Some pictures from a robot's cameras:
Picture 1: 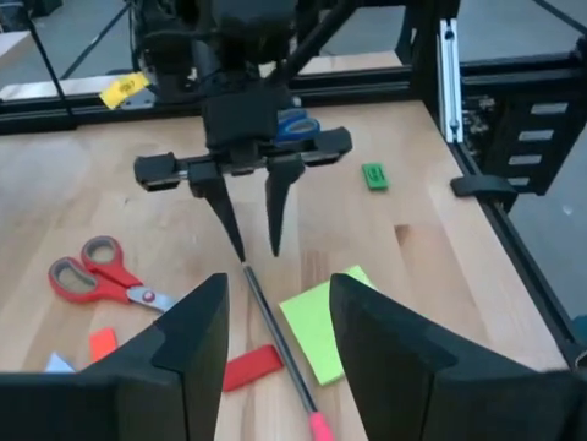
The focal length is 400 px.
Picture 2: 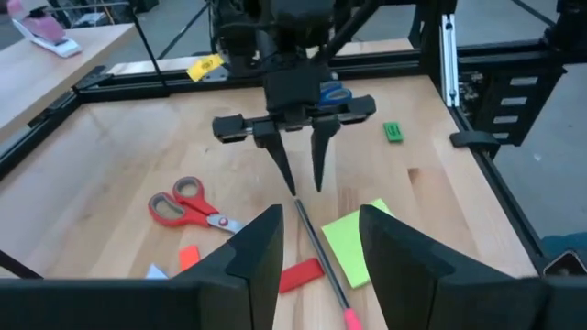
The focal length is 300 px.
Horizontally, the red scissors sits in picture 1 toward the left.
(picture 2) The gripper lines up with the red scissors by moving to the left.
